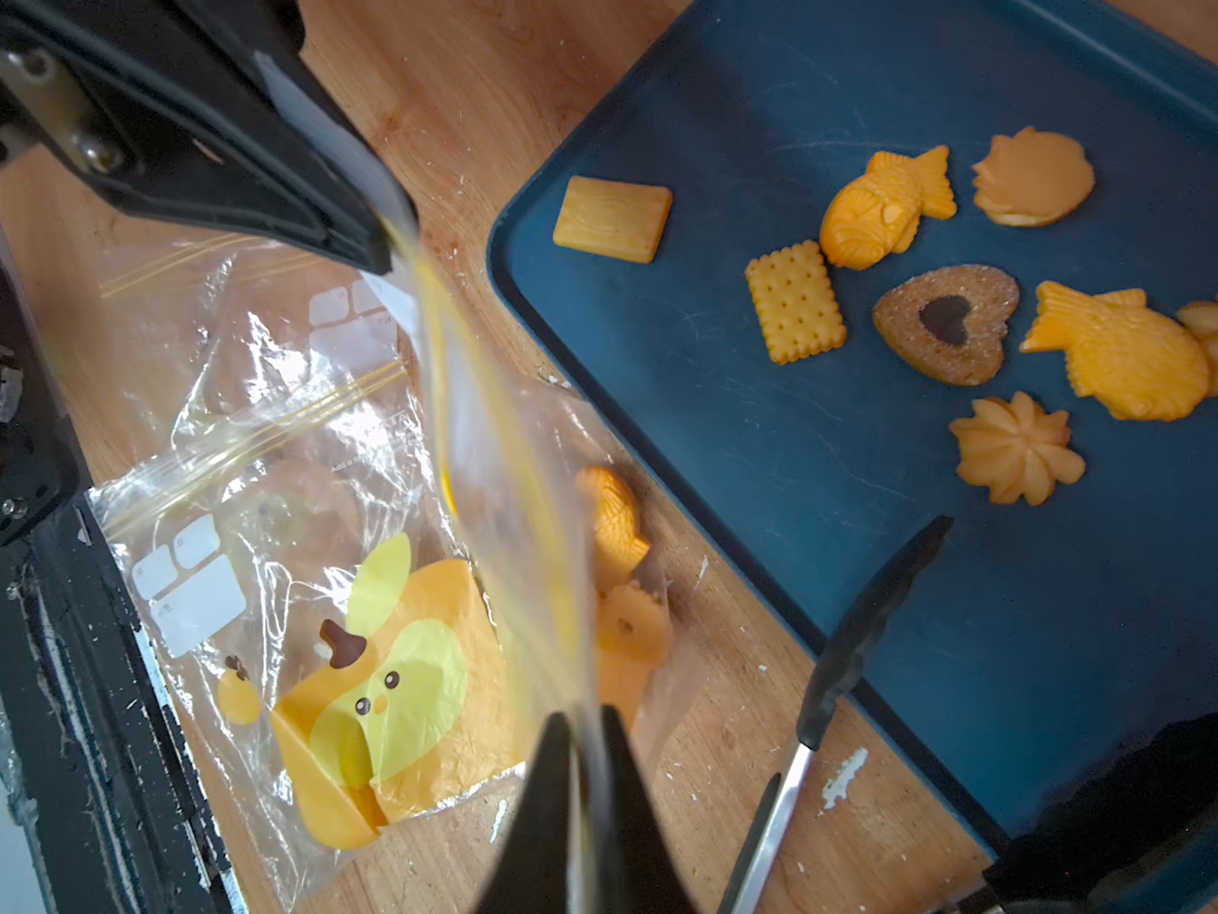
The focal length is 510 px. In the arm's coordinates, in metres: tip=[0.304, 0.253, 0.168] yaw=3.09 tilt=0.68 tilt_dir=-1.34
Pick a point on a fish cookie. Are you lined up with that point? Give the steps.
Fish cookie: pixel (616, 515)
Where the gripper would land if lowered vertically: (656, 628)
Offset right in the picture ≈ -0.017 m
Offset up in the picture ≈ 0.047 m
Picture right, in the arm's axes = (cos(yaw), sin(yaw)) = (cos(3.09), sin(3.09)) = (-0.999, 0.052)
Picture up, in the arm's axes = (-sin(yaw), cos(yaw)) = (-0.052, -0.999)
Move = offset right × picture right + offset up × picture up = -0.017 × (-0.999, 0.052) + 0.047 × (-0.052, -0.999) = (0.015, -0.048) m
Goal = tip + move = (0.304, 0.253) + (0.015, -0.048) = (0.319, 0.205) m
Length of the move = √(0.015² + (-0.048)²) = 0.050 m
Lined up (within 0.02 m)? 0.050 ≥ 0.02, so no
